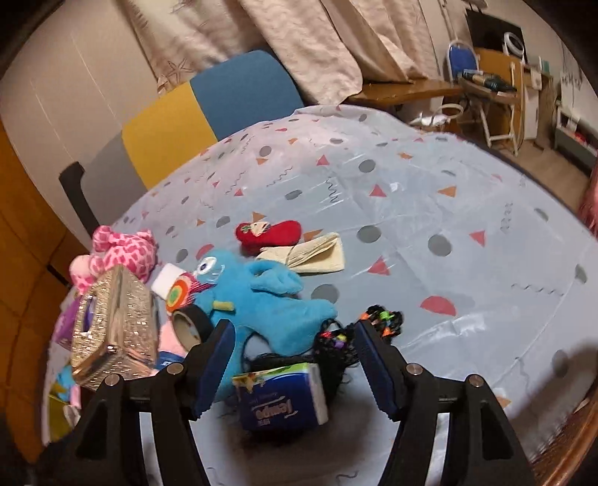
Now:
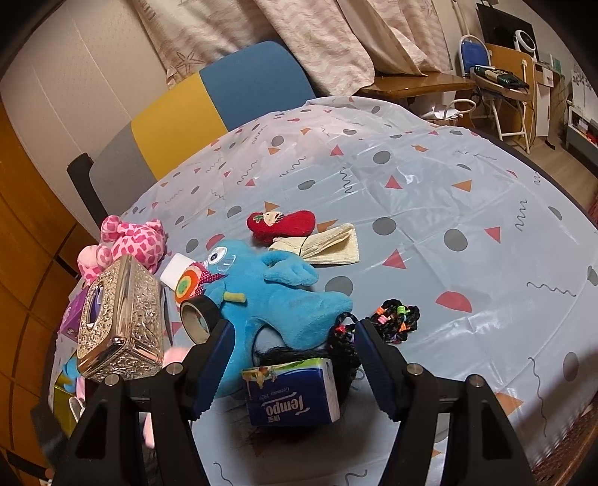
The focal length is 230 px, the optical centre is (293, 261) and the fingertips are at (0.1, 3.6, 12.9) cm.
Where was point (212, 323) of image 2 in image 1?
[203, 330]
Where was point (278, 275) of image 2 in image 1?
[264, 284]
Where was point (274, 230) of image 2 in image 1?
[261, 240]
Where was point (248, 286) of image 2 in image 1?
[236, 295]
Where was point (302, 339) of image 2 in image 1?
[288, 346]
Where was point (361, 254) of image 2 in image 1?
[346, 262]
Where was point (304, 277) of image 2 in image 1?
[289, 286]
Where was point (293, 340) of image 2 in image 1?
[280, 346]
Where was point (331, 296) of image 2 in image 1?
[316, 304]
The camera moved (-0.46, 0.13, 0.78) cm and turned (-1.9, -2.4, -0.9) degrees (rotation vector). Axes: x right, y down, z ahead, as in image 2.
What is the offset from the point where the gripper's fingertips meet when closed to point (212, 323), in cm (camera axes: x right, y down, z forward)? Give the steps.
Match in image 1: (203, 330)
Lens distortion: small
With the camera's turn undone = (203, 330) rotated by (1.9, 2.4, 0.9) degrees = (214, 319)
Disparity in y = 319 - 323 = -4 px, too small to triangulate
Estimated depth ≈ 18.4 cm
Right of the camera ≈ -7.0 cm
Down from the camera ≈ 5.4 cm
From the fingertips = (right, down, depth) - fingertips = (-7.0, 5.4, 18.4) - (0.1, 3.6, 12.9) = (-7.1, 1.8, 5.5) cm
Would closing now pinch that exact spot? no
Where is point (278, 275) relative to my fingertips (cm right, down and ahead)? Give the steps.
Match in image 1: (264, 284)
Lens distortion: small
With the camera's turn undone = (264, 284) rotated by (1.9, 2.4, 0.9) degrees = (274, 276)
Disparity in x = 274 - 278 = -4 px, too small to triangulate
Estimated depth ≈ 21.0 cm
Right of the camera = (x - centre x) · depth / focal length = (278 - 293) · 21.0 / 230 = -1.4 cm
Down from the camera = (y - centre y) · depth / focal length = (275 - 261) · 21.0 / 230 = 1.3 cm
From the fingertips = (right, down, depth) - fingertips = (-1.4, 1.3, 21.0) - (0.1, 3.6, 12.9) = (-1.5, -2.3, 8.1) cm
Would closing now pinch that exact spot? no
